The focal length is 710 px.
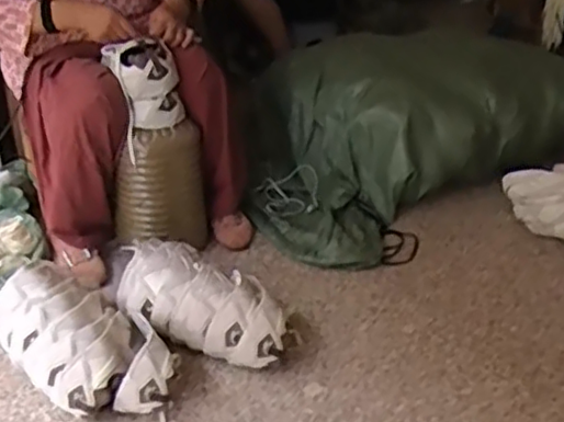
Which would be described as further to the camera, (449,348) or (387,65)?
(387,65)

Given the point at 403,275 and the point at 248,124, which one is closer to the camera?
the point at 403,275

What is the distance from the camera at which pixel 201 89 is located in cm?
141.9

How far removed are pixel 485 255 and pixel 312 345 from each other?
1.652 feet

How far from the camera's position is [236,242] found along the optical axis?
5.276 ft

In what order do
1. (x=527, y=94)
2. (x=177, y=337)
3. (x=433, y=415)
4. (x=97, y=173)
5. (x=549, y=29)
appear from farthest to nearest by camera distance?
(x=549, y=29), (x=527, y=94), (x=97, y=173), (x=177, y=337), (x=433, y=415)

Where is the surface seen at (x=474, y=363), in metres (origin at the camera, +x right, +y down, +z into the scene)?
(0.352, 0.279, 1.288)

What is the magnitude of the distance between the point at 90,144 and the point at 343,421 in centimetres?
69.7

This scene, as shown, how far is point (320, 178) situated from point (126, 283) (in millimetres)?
646

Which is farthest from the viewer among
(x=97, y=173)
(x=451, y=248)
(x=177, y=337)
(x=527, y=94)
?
(x=527, y=94)

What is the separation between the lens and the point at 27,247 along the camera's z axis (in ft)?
4.978

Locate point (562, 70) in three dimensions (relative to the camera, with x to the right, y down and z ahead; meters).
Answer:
(0.737, -0.369, 1.841)

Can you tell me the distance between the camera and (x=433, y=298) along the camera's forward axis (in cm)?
145.9

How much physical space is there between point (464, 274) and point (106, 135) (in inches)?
31.68

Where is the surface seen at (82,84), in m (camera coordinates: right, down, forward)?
(-0.375, -0.238, 1.346)

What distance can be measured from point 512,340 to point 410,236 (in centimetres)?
38.5

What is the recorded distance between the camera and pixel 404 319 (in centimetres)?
139.3

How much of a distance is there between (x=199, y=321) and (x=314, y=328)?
0.230 metres

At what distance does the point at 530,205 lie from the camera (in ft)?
5.424

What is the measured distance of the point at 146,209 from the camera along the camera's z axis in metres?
1.512

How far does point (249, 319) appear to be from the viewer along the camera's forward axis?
1.222 meters

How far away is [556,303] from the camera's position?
4.691 ft

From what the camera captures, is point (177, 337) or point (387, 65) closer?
point (177, 337)
